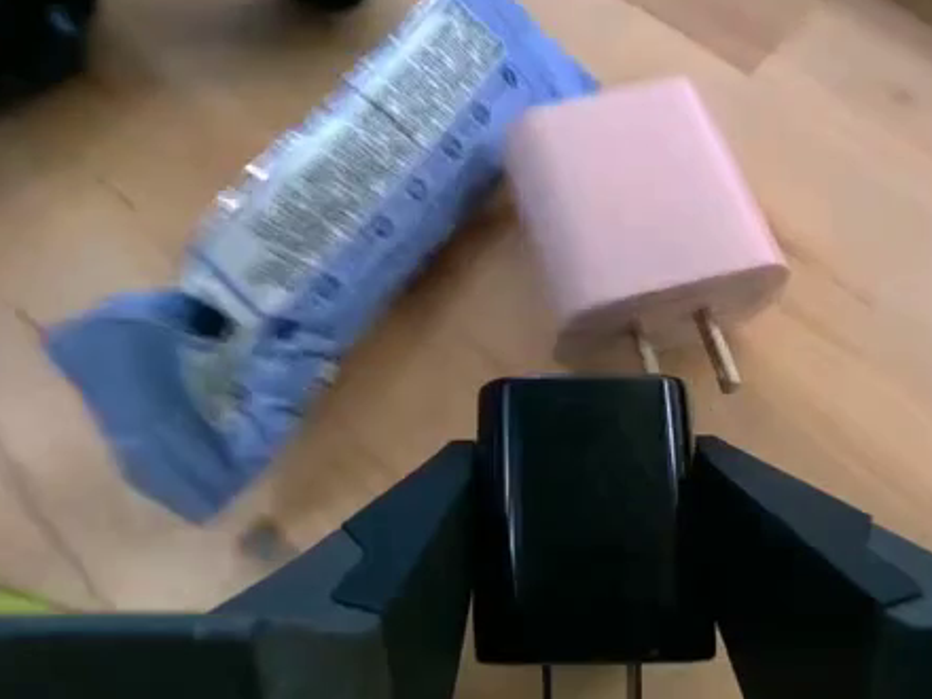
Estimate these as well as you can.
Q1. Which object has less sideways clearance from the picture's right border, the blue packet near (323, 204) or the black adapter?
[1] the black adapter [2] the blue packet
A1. 1

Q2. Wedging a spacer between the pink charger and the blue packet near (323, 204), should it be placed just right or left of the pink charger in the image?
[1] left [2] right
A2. 1

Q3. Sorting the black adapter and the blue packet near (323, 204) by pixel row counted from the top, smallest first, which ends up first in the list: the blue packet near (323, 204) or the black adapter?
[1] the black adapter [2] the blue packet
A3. 2

